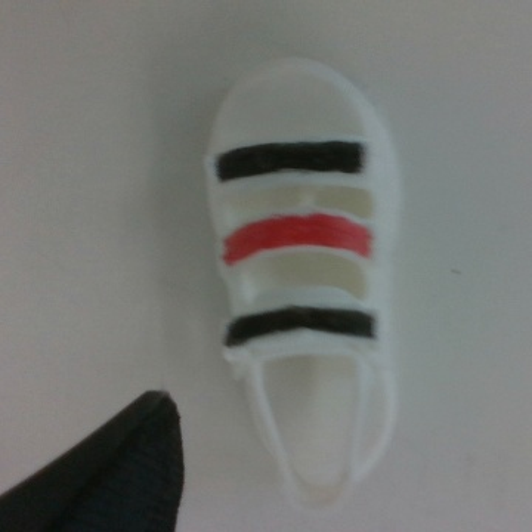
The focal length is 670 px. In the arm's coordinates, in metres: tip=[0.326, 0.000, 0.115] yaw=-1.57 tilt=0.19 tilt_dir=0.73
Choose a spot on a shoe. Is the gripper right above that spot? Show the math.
Shoe: at (302, 169)
Spot straight below the gripper: (404, 293)
Gap right in the picture ~ -0.030 m
Gap up in the picture ~ 0.042 m
Picture right, in the arm's axes = (cos(yaw), sin(yaw)) = (cos(-1.57), sin(-1.57)) = (0.001, -1.000)
Picture up, in the arm's axes = (-sin(yaw), cos(yaw)) = (1.000, 0.001)
Move = gap right * picture right + gap up * picture up = -0.030 * (0.001, -1.000) + 0.042 * (1.000, 0.001) = (0.042, 0.030) m
Goal = tip + move = (0.326, 0.000) + (0.042, 0.030) = (0.368, 0.030) m
Distance to move = sqrt(0.042**2 + 0.030**2) = 0.052 m
Lined up (within 0.02 m)? 0.052 >= 0.02, so no
